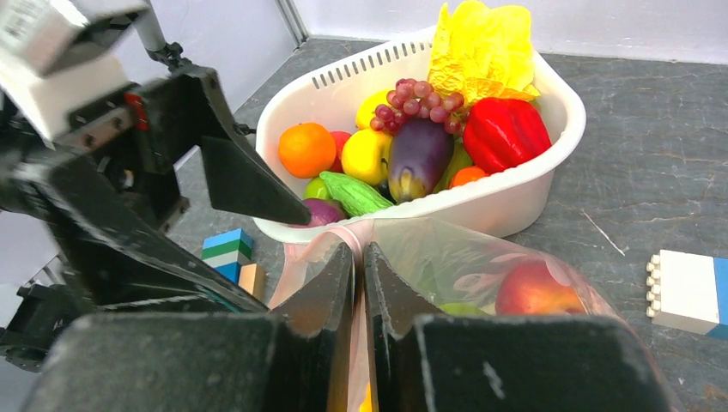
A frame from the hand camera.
Splitting the photo down the middle, which half would be wrong to throw away if the red pepper at column 506, row 139 is needed, left or right?

Right

To move the red pepper at column 506, row 139 closer to the middle of the picture, which way would it have to go, right or left?

Left

